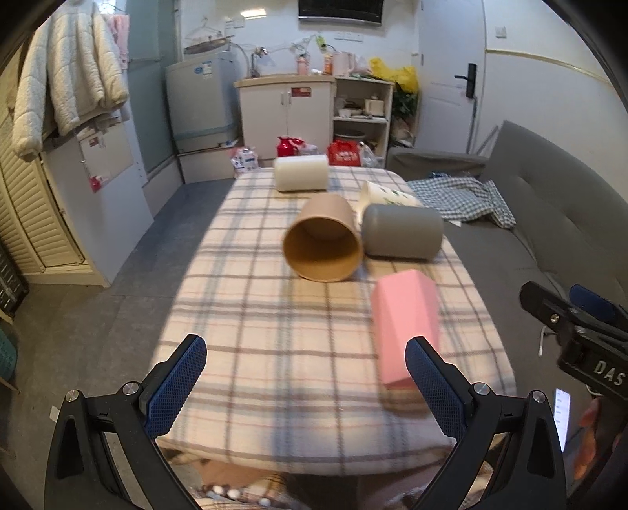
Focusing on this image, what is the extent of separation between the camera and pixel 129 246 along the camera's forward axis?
3.740 feet

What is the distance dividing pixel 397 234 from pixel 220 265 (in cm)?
23.3

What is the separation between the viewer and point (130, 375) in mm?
648

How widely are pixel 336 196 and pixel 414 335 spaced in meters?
0.200

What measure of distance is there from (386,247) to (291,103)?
1.748 meters

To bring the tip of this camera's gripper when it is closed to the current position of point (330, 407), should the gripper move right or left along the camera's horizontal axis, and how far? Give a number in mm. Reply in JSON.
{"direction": "right", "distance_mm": 22}

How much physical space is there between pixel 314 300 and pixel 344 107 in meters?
2.029

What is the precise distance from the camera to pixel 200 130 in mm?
1536

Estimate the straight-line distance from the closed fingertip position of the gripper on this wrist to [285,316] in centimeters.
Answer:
12.6

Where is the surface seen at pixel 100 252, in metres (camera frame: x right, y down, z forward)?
(-1.030, -0.079, 0.894)

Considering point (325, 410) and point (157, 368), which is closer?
point (157, 368)

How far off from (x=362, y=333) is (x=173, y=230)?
1402mm

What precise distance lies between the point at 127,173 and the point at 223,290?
135.8cm

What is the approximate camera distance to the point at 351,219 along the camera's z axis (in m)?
0.266

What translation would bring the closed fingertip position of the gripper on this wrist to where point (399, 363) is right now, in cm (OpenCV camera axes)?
(7.4, 3.9, 3.7)

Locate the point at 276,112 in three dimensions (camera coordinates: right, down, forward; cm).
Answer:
(-22.1, -119.9, 157.3)

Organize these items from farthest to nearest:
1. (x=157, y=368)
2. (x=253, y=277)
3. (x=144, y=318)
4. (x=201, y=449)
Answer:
1. (x=144, y=318)
2. (x=253, y=277)
3. (x=201, y=449)
4. (x=157, y=368)

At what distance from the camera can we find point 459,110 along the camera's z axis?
1.102 m

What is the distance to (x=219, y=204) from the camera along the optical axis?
1.522 metres

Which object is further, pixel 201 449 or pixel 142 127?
pixel 142 127

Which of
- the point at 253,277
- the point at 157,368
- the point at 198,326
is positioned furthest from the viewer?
the point at 253,277

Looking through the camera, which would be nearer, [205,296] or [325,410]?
[325,410]

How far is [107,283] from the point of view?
0.949 metres

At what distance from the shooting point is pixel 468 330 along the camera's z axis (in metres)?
0.227

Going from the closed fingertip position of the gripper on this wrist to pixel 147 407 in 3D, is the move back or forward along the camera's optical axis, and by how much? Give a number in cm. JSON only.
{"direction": "back", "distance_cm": 7.5}

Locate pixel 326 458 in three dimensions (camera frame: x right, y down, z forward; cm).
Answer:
(1.7, 14.9, 14.5)

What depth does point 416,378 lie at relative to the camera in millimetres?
91
